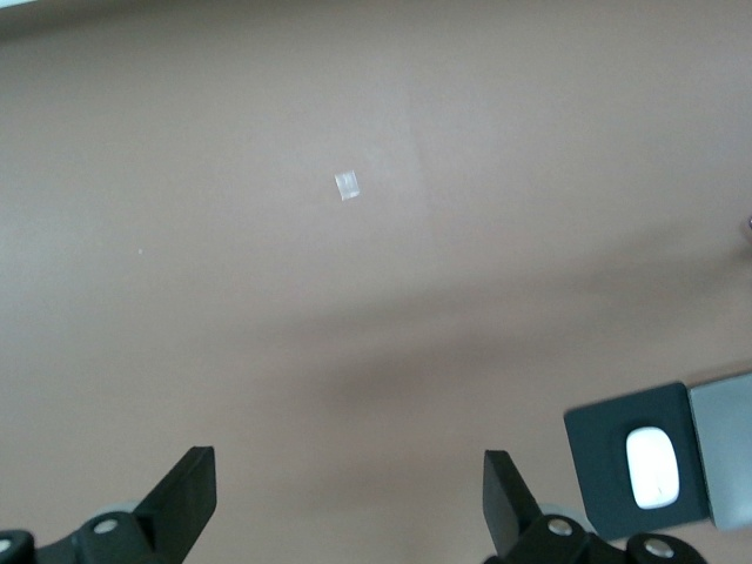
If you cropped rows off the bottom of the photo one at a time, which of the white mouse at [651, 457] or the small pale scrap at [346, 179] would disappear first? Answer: the white mouse
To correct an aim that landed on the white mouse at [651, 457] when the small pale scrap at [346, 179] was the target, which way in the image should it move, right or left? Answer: left
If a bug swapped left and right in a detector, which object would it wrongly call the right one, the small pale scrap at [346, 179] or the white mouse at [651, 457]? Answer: the small pale scrap
